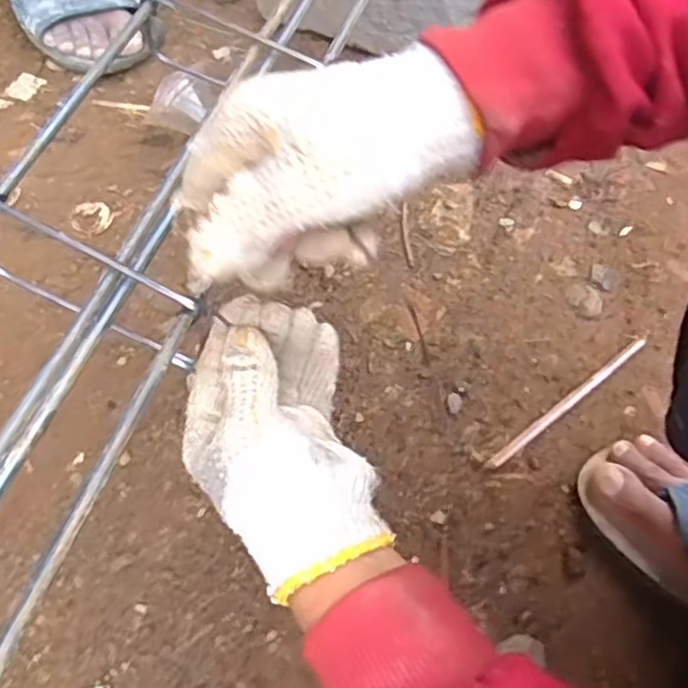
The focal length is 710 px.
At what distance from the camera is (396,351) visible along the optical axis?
569 millimetres

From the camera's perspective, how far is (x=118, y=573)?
0.474 metres

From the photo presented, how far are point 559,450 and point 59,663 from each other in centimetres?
35.9

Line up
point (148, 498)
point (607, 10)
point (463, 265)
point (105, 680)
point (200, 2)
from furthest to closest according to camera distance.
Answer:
point (200, 2) → point (463, 265) → point (148, 498) → point (105, 680) → point (607, 10)

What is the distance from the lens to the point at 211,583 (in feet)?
1.594

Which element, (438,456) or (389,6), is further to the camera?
(389,6)

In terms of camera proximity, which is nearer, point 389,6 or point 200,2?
point 389,6

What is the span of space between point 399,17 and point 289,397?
1.468ft

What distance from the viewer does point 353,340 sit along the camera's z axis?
566 mm

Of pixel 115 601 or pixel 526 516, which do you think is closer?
pixel 115 601

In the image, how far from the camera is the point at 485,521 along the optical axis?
1.701ft

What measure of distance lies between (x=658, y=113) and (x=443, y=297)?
1.099 ft

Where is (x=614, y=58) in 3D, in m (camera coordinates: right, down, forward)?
(0.097, -0.103, 0.243)

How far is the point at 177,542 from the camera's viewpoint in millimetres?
493

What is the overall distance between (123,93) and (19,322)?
0.265 meters

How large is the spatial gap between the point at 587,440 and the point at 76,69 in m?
0.575

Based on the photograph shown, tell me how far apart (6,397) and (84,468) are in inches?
3.17

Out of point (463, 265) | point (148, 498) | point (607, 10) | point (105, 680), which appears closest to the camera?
point (607, 10)

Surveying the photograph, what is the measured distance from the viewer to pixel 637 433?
0.559 metres

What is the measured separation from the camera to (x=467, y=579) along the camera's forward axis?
19.65 inches

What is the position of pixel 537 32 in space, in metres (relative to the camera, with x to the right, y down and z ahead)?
(0.072, -0.116, 0.248)

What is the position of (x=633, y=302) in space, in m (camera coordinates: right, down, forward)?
(0.246, -0.039, 0.607)

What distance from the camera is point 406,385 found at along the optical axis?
0.557 metres
